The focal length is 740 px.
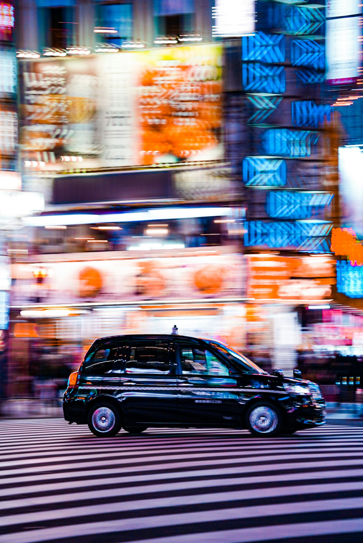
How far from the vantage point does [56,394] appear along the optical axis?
19.3 m

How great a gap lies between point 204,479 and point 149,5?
65.4ft

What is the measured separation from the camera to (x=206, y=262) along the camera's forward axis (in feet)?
77.4

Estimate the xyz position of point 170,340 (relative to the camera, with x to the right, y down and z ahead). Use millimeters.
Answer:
(-177, 1155, 12470)

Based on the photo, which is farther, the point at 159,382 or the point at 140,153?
the point at 140,153

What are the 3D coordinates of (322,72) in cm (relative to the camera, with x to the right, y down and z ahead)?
(523, -735, 2751)

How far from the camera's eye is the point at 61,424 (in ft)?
50.8

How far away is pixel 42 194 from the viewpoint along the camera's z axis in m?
23.1

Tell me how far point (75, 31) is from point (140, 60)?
265 centimetres

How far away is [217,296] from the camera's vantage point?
2353 centimetres

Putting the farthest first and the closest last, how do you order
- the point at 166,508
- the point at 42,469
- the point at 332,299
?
the point at 332,299 > the point at 42,469 > the point at 166,508

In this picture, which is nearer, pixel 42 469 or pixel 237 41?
pixel 42 469

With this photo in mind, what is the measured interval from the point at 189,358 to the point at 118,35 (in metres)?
15.6

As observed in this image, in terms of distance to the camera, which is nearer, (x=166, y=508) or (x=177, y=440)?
(x=166, y=508)

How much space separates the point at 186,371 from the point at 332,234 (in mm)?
19606

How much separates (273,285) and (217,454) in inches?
589

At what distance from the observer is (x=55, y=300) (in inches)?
982

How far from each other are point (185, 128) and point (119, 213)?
137 inches

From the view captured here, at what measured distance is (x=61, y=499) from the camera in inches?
283

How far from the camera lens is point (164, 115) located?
23.9 metres

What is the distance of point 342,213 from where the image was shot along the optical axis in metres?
38.9

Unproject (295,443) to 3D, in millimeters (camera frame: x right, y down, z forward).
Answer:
(1681, 2554, 11038)

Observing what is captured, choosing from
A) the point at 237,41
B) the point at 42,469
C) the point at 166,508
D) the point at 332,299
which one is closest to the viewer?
the point at 166,508
